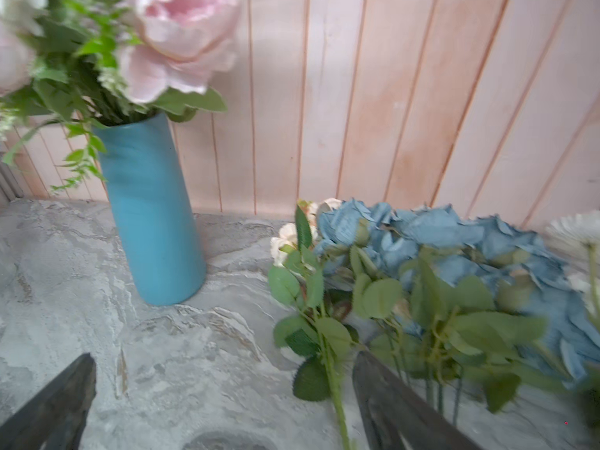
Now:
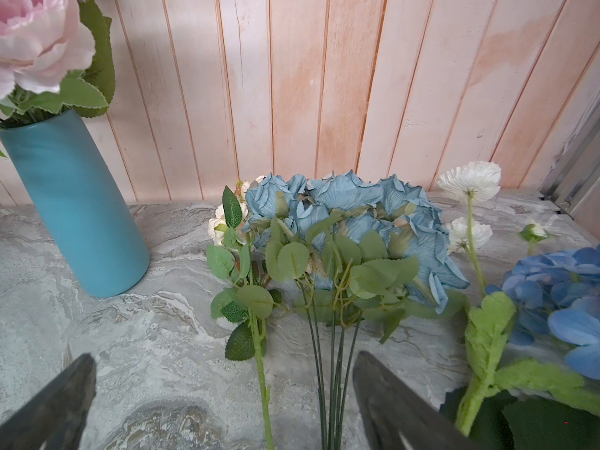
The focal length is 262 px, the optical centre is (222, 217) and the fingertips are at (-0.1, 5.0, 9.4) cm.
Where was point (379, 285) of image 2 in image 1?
[493, 342]
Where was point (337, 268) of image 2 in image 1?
[437, 315]
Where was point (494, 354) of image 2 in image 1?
out of view
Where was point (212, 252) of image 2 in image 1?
[274, 273]
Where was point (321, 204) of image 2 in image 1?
[409, 238]
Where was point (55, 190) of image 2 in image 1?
[136, 191]
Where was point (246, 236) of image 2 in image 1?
[316, 262]
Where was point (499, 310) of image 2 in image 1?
out of view
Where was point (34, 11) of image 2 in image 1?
[214, 4]
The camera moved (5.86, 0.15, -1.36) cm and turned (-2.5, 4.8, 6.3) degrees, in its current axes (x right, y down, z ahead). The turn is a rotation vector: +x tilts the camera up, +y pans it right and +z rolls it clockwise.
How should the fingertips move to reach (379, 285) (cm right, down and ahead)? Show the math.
In image 1: (493, 342)
Lens distortion: small
Without the rotation = (493, 342) rotated by (2.5, -4.8, -6.3) degrees = (457, 293)
Shift in x = 457 - 379 = 78 px
Pixels from centre = 457 - 222 = 235 px
Depth = (focal length × move right - pixels from centre × move ahead) / shift = (262 × 5.86 - 235 × (-1.36)) / 78 = (1535.32 - (-319.6)) / 78 = 1854.92 / 78 = 23.8 cm
Right of the camera ≈ 14.5 cm
Down from the camera ≈ 5.8 cm
Offset = (right, down, depth) - fingertips = (14.5, 5.8, 23.8) - (-0.1, 5.0, 9.4) = (14.6, 0.8, 14.4) cm
Would the fingertips close on that exact spot? no
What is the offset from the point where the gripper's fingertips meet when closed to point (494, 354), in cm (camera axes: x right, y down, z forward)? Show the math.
In image 1: out of view, so can't triangulate
Depth ≈ 20.8 cm
Right of the camera ≈ 21.8 cm
Down from the camera ≈ 10.2 cm
Offset = (right, down, depth) - fingertips = (21.8, 10.2, 20.8) - (-0.1, 5.0, 9.4) = (21.9, 5.2, 11.4) cm
Would the fingertips close on that exact spot? no
